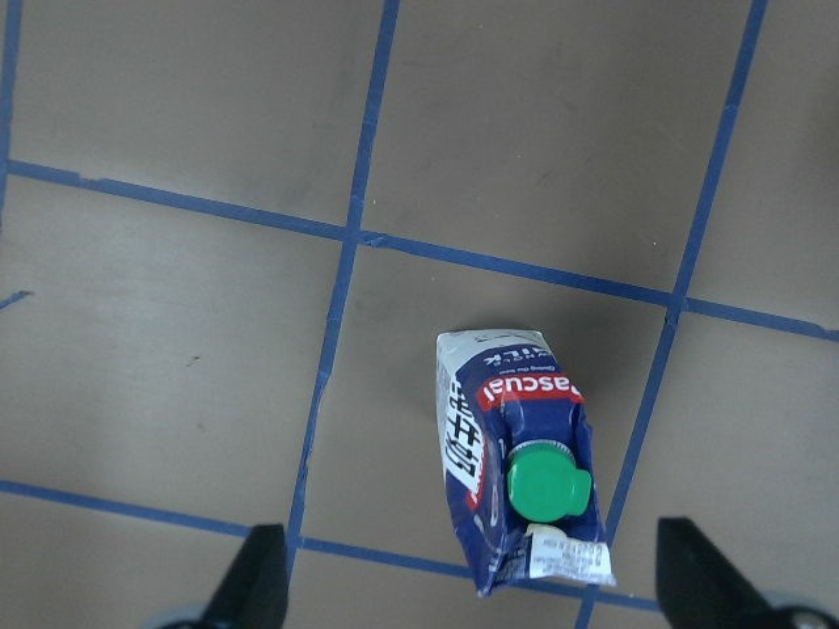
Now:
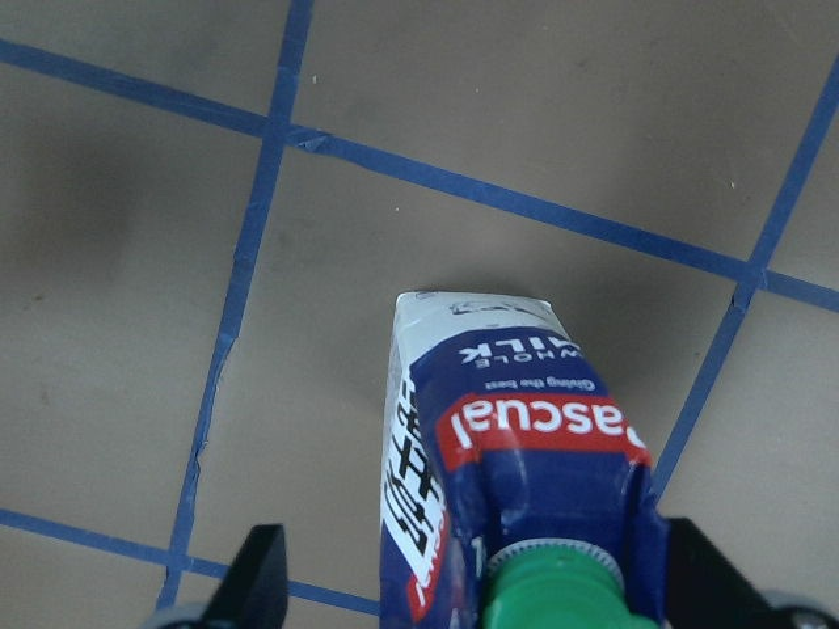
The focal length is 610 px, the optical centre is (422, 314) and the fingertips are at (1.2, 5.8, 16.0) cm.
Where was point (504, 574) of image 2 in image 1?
[515, 457]
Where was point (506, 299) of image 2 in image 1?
[509, 331]
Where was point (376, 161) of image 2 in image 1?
[418, 249]
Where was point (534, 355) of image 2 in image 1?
[524, 357]
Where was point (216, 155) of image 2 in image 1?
[313, 254]
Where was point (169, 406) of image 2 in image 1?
[286, 426]
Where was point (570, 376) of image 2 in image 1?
[542, 365]
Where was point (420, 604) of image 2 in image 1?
[474, 502]
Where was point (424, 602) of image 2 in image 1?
[476, 500]
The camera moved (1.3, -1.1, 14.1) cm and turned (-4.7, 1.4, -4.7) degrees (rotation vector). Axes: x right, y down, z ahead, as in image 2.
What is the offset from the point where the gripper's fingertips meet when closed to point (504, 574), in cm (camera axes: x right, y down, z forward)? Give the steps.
Match in image 1: (515, 457)
Lens distortion: small
Corrected for the turn = (515, 457) rotated by (4.7, -1.4, 4.7) degrees = (489, 411)
Disparity in y = 411 − 574 = -163 px
Pixels from centre = 411 − 314 = 97 px
Depth = (focal length × move down − pixels from centre × move ahead) / disparity = (610 × (-1.1) − 97 × 14.1) / (-163) = (-671 − 1367.7) / (-163) = -2038.7 / (-163) = 12.5 cm
Right of the camera = (x − centre x) × depth / focal length = (504 − 422) × 12.5 / 610 = 1.7 cm
Down from the camera = (y − centre y) × depth / focal length = (574 − 314) × 12.5 / 610 = 5.3 cm
From the fingertips = (right, down, depth) − fingertips = (1.7, 5.3, 12.5) − (1.2, 5.8, 16.0) = (0.5, -0.5, -3.5) cm
Would closing now pinch that exact spot? maybe
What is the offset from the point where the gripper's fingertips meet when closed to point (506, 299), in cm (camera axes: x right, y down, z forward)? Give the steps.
Match in image 1: (509, 331)
Lens distortion: small, but the point shifts too little to triangulate reliably
Depth by eye ≈ 27.7 cm
Right of the camera = (x − centre x) × depth / focal length = (506 − 422) × 27.7 / 610 = 3.8 cm
Down from the camera = (y − centre y) × depth / focal length = (299 − 314) × 27.7 / 610 = -0.7 cm
From the fingertips = (right, down, depth) − fingertips = (3.8, -0.7, 27.7) − (1.2, 5.8, 16.0) = (2.6, -6.5, 11.7) cm
Would closing now pinch that exact spot? no
